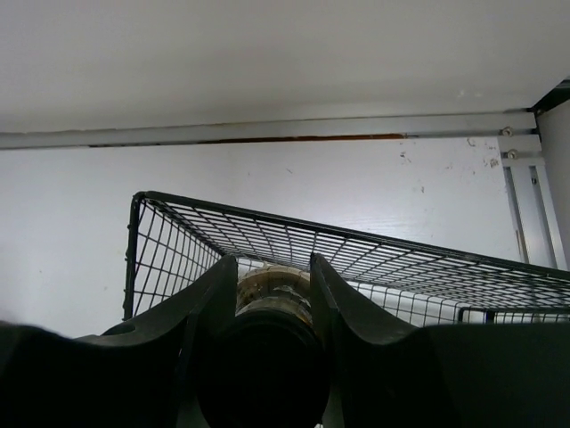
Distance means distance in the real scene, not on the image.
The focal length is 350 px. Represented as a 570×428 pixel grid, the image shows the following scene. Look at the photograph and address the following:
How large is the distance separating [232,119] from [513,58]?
0.973 feet

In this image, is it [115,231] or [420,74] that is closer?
[420,74]

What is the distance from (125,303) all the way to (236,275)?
2.32 inches

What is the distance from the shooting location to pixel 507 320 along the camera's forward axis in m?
0.334

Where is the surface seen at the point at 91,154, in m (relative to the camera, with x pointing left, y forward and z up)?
(0.229, 0.409, 0.072)

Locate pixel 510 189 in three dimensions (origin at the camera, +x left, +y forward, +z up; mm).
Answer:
(-263, 409, 32)

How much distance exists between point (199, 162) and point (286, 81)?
13.4 cm

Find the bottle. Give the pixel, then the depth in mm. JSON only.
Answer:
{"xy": [272, 357], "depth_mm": 80}

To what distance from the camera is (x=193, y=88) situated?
35.9 cm

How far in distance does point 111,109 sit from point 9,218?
16.9 centimetres

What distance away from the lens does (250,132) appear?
418 millimetres

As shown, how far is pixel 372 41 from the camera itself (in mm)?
305

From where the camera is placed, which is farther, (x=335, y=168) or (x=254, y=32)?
(x=335, y=168)

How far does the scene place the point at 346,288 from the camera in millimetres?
104

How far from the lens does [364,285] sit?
0.360m

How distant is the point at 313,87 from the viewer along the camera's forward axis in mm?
366

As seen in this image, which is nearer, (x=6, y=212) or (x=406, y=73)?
(x=406, y=73)

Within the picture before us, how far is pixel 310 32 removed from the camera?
293 millimetres
